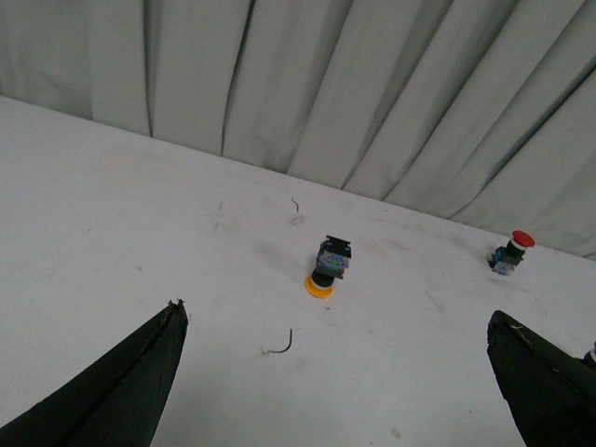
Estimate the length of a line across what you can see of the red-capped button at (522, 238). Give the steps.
Actual span ~ 3.6 cm
Edge pixels: (513, 234), (534, 244)
Span in pixels = sqrt((534 - 513)**2 + (244 - 234)**2) = 23 px
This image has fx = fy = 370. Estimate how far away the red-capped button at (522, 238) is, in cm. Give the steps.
Distance = focal length * actual span / span in pixels = 370 * 3.6 / 23 = 57.9 cm
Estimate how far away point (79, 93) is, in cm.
58.5
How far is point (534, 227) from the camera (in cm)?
72.5
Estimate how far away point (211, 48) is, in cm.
51.7
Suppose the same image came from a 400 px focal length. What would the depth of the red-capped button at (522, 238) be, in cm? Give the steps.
Distance = focal length * actual span / span in pixels = 400 * 3.6 / 23 = 62.6 cm
